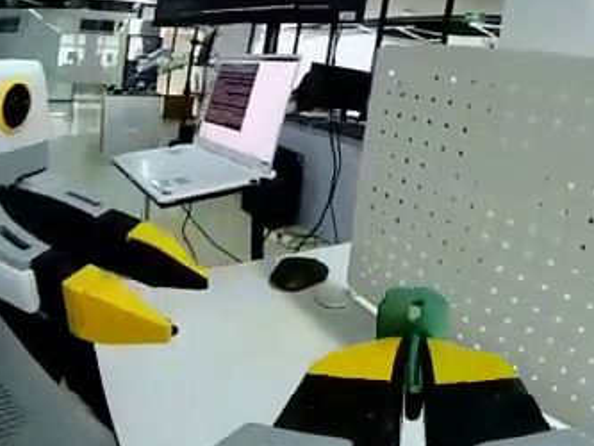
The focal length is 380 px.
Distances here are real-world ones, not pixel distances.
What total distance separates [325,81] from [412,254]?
8.608 ft

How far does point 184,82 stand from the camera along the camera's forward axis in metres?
4.298

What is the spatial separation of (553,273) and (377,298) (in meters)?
0.269

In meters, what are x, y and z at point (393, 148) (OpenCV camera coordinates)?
(0.119, -0.092, 0.453)

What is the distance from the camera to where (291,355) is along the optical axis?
0.440 metres

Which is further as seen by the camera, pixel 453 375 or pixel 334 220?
pixel 334 220

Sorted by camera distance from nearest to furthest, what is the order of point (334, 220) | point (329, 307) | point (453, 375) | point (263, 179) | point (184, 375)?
point (453, 375)
point (184, 375)
point (329, 307)
point (263, 179)
point (334, 220)

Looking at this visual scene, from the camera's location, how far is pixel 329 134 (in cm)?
241.6

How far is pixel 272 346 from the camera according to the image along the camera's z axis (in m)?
0.454

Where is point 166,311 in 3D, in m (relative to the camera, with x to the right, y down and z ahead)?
(-0.184, 0.124, 0.494)

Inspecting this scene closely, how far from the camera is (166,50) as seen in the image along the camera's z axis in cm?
414.4

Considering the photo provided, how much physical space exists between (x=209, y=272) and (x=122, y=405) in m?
0.302

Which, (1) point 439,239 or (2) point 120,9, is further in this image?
(2) point 120,9

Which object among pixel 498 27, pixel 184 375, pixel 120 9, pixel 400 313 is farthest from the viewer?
pixel 120 9

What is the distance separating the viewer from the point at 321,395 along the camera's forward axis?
78 millimetres

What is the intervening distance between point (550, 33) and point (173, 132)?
4.104 metres

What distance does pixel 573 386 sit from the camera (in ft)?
0.904

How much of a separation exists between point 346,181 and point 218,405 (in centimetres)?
207.4

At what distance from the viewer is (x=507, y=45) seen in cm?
229.2

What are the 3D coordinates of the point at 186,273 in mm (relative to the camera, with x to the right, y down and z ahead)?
(-59, 27, 192)

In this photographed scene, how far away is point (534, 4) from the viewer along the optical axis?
202.7 cm

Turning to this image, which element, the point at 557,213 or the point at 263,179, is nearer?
the point at 557,213

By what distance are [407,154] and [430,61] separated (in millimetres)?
115
